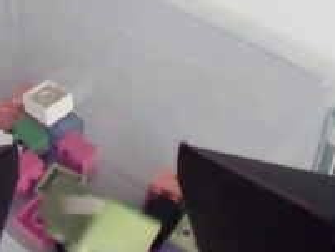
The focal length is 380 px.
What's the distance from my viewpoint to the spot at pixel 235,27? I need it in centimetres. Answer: 22.1 centimetres.
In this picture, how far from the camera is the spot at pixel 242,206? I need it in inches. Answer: Maybe 3.2 inches.
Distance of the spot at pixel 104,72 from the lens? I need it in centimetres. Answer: I'd estimate 29.4 centimetres.
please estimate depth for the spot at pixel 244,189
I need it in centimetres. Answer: Depth: 8.0 centimetres.
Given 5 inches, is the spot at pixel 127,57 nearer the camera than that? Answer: No.
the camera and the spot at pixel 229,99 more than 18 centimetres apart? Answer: Yes.
